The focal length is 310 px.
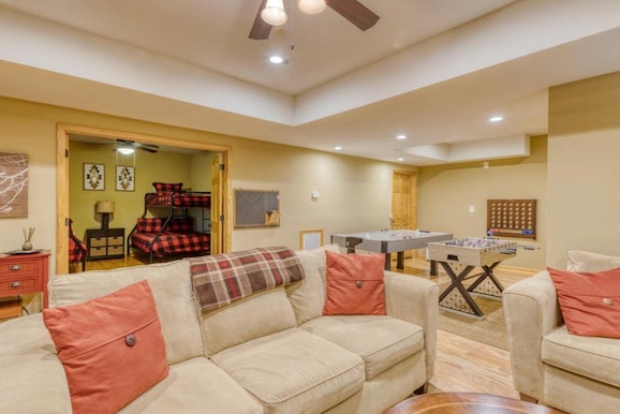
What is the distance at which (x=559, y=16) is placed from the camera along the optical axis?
200 centimetres

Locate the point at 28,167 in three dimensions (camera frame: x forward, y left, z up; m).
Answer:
(3.03, 2.80, 0.39)

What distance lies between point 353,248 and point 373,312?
5.83 ft

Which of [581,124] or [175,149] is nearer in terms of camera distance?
[581,124]

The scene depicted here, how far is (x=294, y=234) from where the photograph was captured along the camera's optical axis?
5.41 m

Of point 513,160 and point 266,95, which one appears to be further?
point 513,160

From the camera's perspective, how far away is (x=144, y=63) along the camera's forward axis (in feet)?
9.06

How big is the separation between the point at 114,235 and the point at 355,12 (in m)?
6.70

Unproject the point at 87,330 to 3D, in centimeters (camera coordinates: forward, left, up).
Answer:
(116, 85, -47)

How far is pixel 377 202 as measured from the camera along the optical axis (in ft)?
23.0

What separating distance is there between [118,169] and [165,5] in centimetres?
561

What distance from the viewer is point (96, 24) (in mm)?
2375

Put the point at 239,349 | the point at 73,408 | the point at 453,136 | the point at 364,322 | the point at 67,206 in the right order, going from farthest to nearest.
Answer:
the point at 453,136
the point at 67,206
the point at 364,322
the point at 239,349
the point at 73,408

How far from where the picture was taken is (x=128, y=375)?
1.18 metres

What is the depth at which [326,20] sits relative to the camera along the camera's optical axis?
2.35 metres

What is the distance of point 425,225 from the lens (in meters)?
7.66

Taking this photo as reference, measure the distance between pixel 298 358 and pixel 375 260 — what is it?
1.03 metres

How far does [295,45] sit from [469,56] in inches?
54.7

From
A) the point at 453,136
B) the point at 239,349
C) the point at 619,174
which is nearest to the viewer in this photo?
the point at 239,349

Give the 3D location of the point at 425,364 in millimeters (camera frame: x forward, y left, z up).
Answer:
(2033, -744, -1018)

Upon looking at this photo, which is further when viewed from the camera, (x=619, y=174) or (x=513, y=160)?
(x=513, y=160)

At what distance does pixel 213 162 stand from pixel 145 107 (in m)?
1.68

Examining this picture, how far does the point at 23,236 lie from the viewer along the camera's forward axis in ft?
9.92
